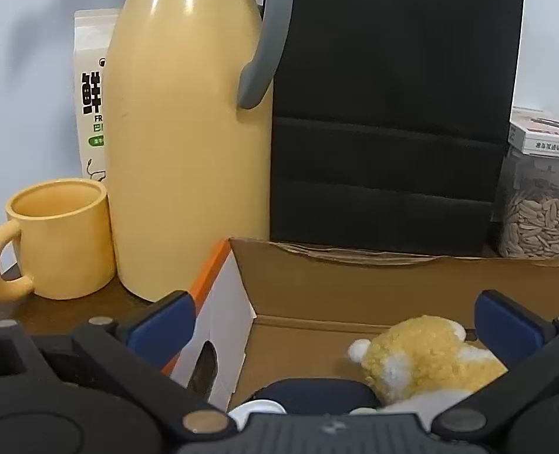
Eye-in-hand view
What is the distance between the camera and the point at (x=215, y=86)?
0.285 m
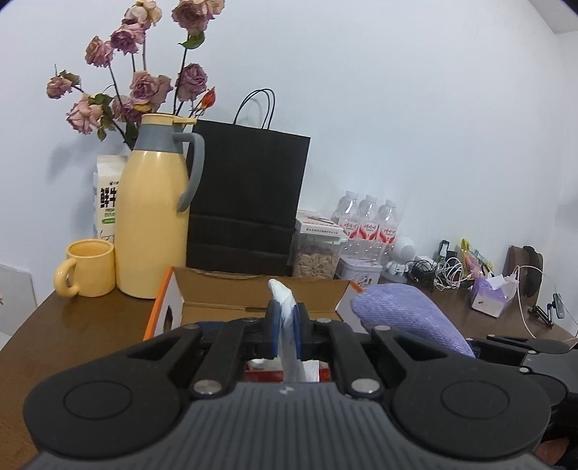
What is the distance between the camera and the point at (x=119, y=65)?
0.491 m
